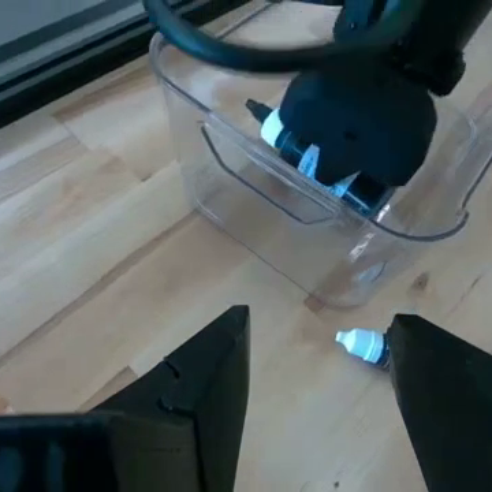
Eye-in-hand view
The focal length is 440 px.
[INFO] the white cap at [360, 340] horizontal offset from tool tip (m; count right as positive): 0.03
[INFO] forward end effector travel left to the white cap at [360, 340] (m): 0.12
